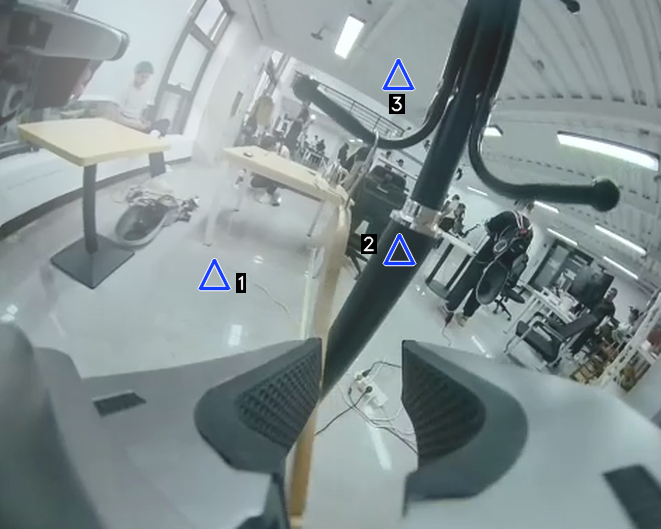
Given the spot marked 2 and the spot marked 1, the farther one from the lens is the spot marked 1.
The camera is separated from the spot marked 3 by two hundred thirty-six centimetres.
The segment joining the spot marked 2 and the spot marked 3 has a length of three hundred seventy-five centimetres.
